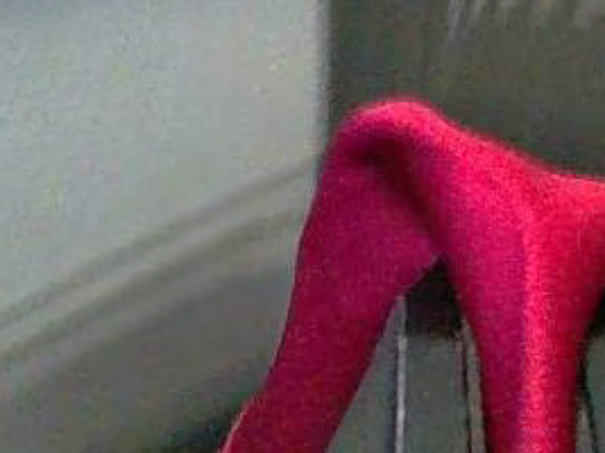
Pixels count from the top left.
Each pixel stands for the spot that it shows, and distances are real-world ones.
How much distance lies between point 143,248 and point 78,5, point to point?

167 millimeters.

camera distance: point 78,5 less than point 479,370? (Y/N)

N.

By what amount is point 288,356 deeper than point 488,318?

50 millimeters.

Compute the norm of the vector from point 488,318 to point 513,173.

16 millimeters.

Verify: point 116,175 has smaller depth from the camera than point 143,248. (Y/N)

N.

